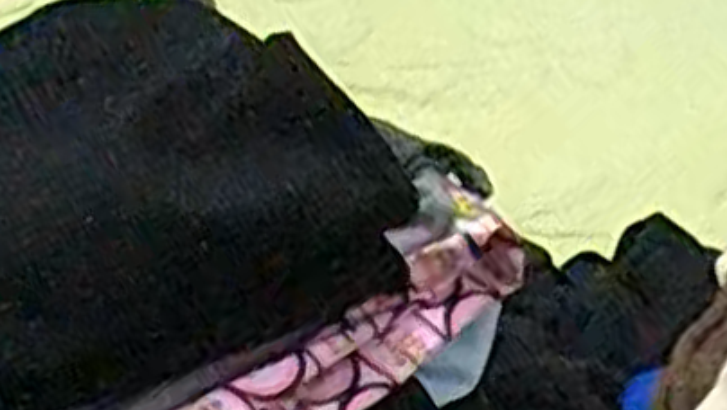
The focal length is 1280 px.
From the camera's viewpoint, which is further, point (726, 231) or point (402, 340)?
point (726, 231)

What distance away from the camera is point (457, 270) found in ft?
2.06

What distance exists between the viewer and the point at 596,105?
1156mm

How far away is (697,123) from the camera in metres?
1.11

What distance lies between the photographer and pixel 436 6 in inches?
51.78

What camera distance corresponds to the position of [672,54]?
1.21m

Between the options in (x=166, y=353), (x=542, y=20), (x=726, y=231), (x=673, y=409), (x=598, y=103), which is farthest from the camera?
(x=542, y=20)

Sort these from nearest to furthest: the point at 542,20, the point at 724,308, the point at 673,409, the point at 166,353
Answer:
the point at 166,353, the point at 673,409, the point at 724,308, the point at 542,20

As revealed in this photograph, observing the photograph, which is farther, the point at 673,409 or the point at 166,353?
the point at 673,409

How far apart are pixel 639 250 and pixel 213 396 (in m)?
0.38

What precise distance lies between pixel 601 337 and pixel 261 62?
1.131ft

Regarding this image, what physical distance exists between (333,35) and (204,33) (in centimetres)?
64.3

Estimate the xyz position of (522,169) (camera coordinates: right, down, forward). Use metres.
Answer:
(0.132, -0.029, 1.073)

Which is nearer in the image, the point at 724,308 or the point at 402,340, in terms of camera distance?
the point at 402,340

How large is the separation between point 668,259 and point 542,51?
43.9cm

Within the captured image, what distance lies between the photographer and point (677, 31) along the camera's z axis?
4.088ft

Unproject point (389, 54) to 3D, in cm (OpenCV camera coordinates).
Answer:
(2.5, -14.4, 123.7)

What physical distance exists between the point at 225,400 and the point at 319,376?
0.163 feet

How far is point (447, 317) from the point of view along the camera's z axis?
0.62 meters

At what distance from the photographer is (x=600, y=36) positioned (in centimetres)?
124.7

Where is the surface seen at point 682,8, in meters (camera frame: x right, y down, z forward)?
(0.312, -0.193, 1.281)

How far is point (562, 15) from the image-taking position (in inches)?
50.75

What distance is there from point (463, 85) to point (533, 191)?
191 millimetres
